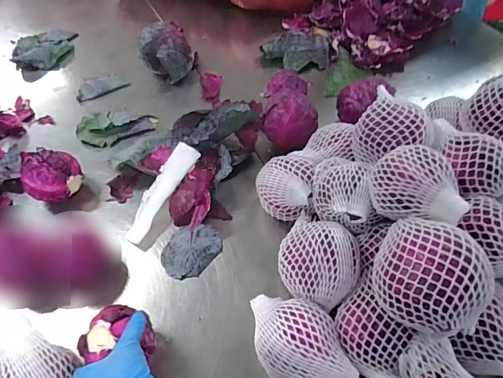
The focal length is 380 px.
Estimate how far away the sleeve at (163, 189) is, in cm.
75.0
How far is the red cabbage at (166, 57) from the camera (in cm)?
99.0
